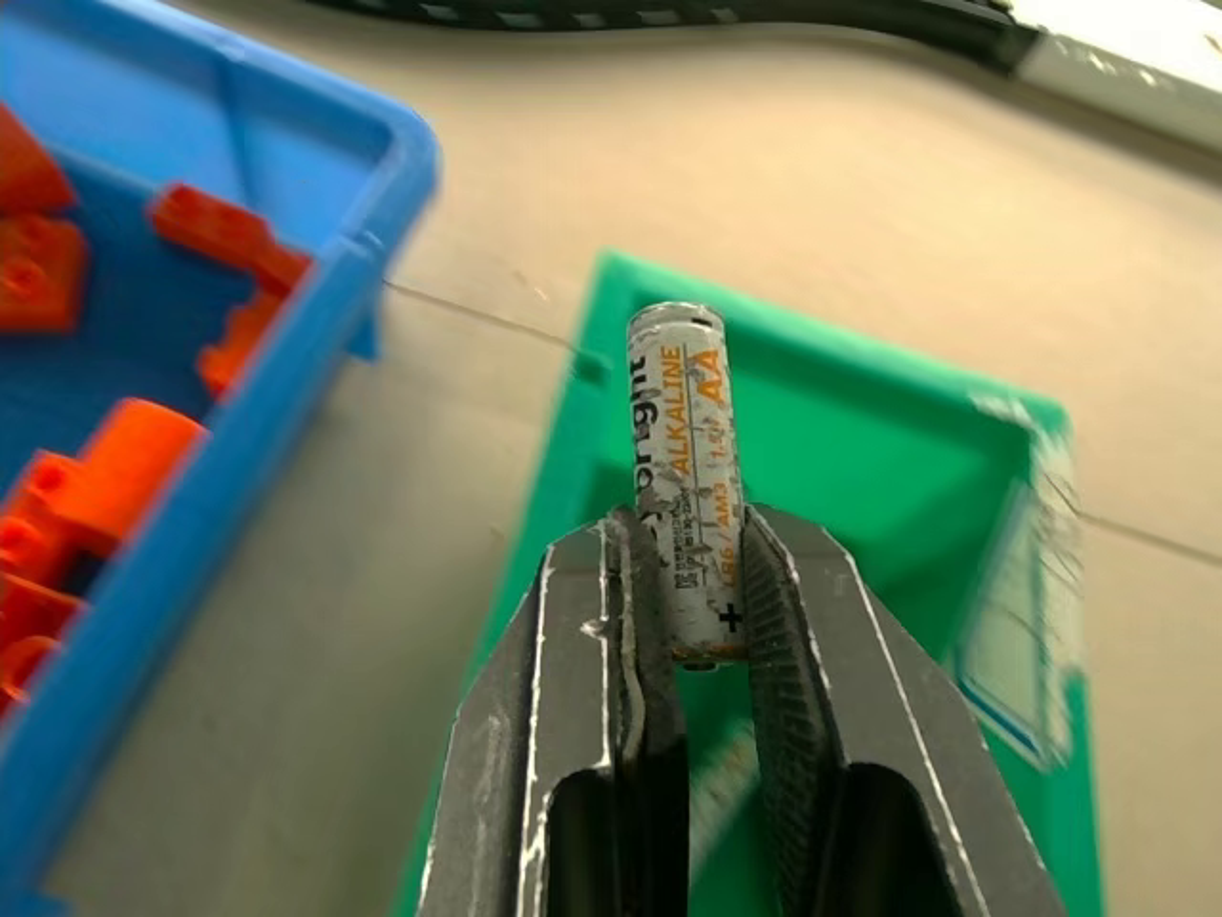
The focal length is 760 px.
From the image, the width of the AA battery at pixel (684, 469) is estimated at 1.3 centimeters.
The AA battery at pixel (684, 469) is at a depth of 9.5 centimeters.
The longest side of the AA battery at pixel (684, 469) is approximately 4.9 centimeters.
